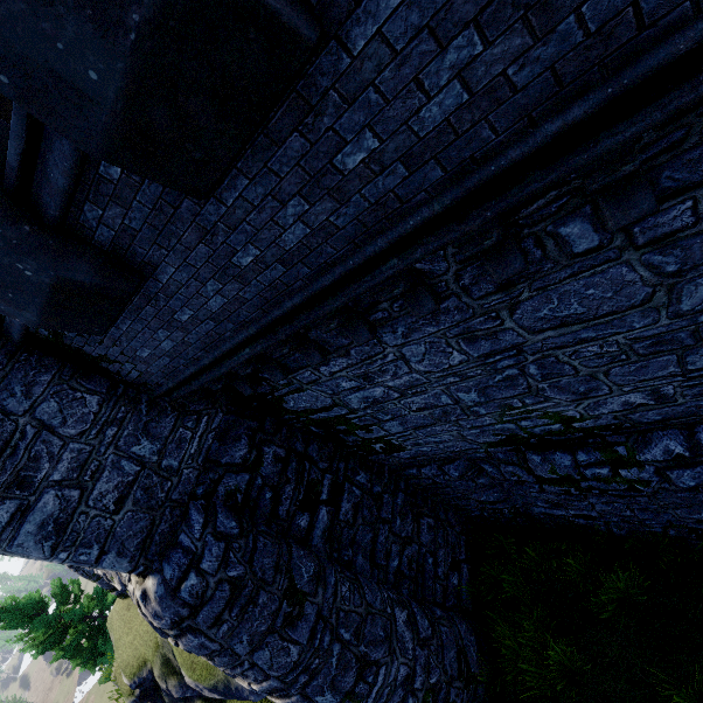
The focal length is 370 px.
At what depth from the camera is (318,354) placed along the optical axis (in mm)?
5469

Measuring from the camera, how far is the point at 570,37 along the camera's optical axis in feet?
6.26

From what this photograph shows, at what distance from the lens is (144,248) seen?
12.0 ft

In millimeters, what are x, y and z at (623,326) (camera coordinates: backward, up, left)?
(-4315, 292, -3117)

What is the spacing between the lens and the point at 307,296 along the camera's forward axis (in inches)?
150

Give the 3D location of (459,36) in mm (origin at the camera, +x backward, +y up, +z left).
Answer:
(-1966, 1651, -565)

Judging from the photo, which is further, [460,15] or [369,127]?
[369,127]

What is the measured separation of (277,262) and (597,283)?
3237 millimetres

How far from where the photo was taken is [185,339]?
5016 millimetres

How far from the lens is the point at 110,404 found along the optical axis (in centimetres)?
654

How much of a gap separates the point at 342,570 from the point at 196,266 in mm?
7017

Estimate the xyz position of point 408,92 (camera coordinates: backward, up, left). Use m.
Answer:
(-2.21, 1.53, -0.33)

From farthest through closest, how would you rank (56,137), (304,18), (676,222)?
(676,222) → (56,137) → (304,18)

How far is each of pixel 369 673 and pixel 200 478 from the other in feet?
16.1

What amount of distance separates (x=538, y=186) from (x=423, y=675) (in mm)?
9261

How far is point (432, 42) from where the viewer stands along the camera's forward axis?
2001mm

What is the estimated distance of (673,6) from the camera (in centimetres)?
176

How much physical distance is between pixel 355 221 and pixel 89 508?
20.8 ft

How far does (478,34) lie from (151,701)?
674 inches

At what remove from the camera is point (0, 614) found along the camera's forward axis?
20.3 metres

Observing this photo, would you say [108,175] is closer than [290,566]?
Yes

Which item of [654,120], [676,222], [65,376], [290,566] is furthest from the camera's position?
[290,566]

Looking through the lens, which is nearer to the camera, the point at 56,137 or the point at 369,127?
the point at 369,127
